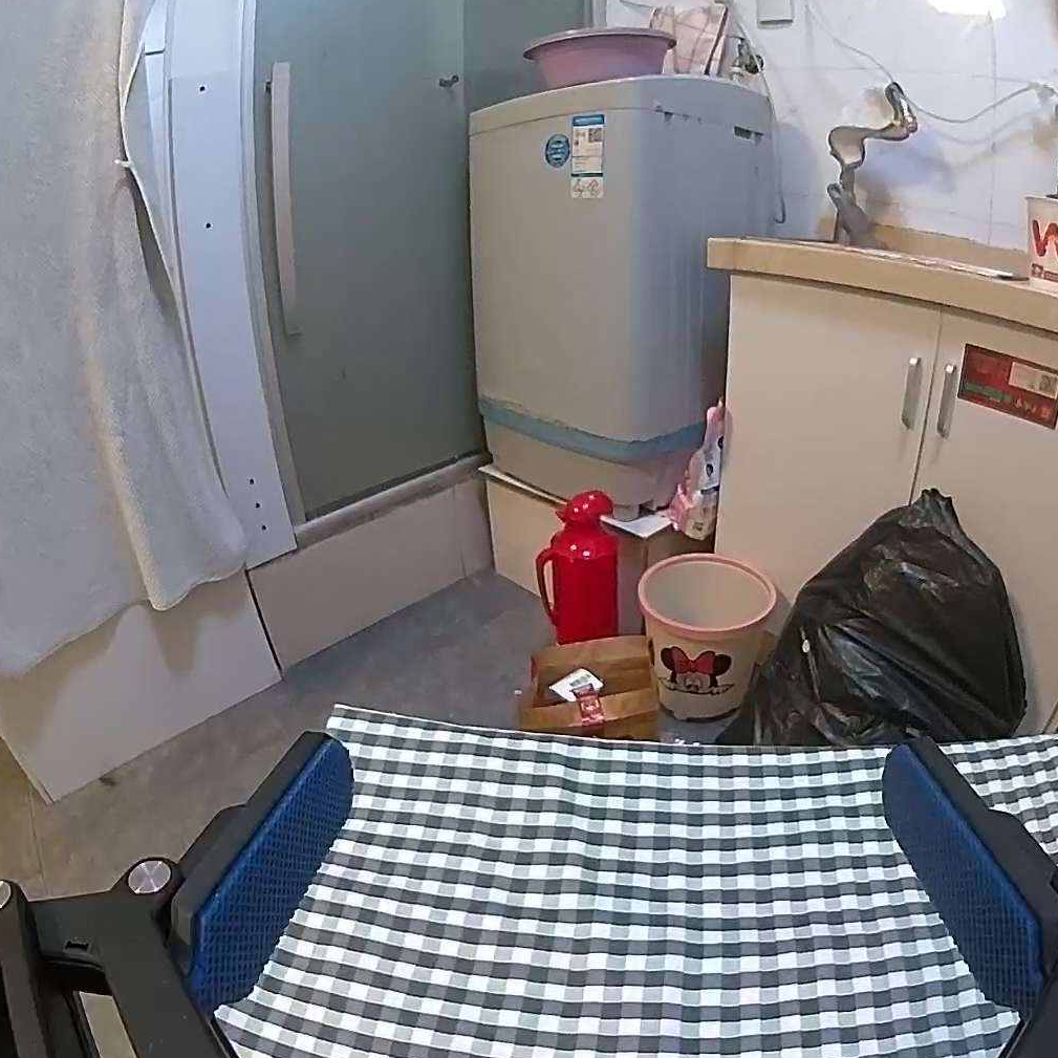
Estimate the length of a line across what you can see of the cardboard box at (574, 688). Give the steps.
Actual span ≈ 17.8 cm
Edges: (527, 688), (656, 688)
Span in the image = 656 − 527 = 129 px
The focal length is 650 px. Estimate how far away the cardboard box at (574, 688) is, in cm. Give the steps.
Distance from the camera = focal length × actual span ÷ span in the image = 650 × 17.8 ÷ 129 = 89.7 cm
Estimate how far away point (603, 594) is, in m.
1.137
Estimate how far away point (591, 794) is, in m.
0.389
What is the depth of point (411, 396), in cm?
126.8
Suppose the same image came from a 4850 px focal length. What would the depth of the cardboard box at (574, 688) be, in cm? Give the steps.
Distance from the camera = focal length × actual span ÷ span in the image = 4850 × 17.8 ÷ 129 = 669.2 cm
